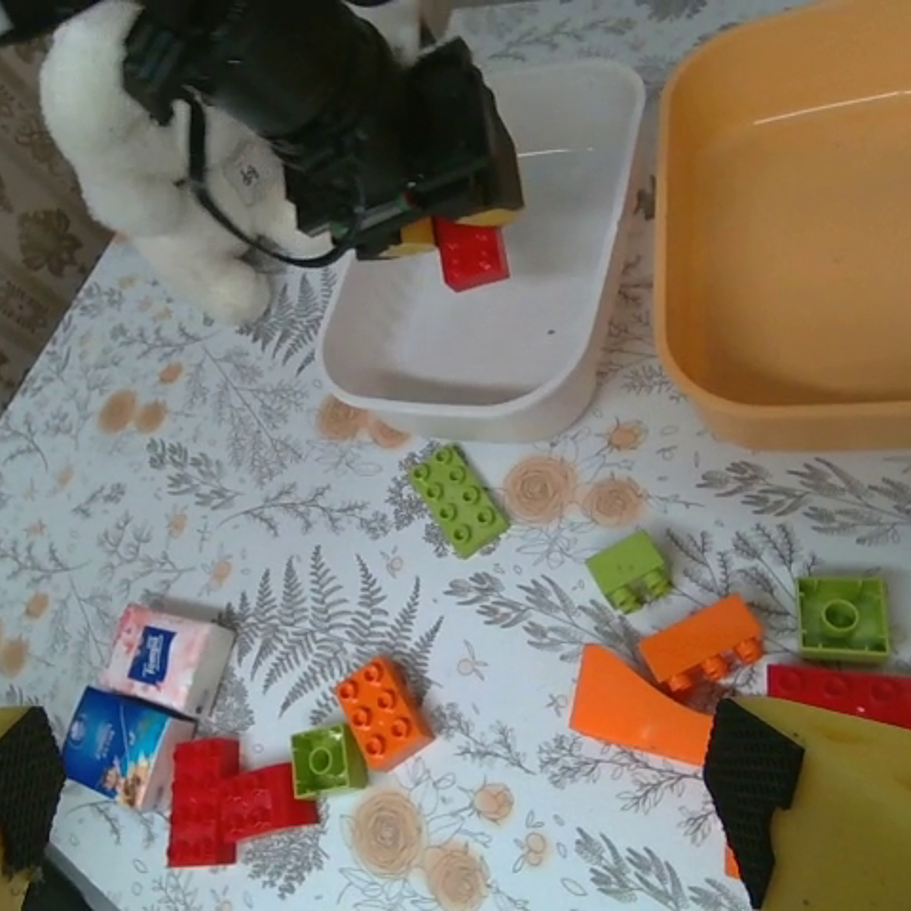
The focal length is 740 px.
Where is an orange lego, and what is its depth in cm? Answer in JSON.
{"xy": [390, 725], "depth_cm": 37.0}
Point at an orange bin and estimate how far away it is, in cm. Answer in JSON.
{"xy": [818, 175], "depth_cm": 41.1}
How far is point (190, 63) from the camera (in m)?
0.238
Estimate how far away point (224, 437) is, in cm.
53.6
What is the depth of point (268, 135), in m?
0.279
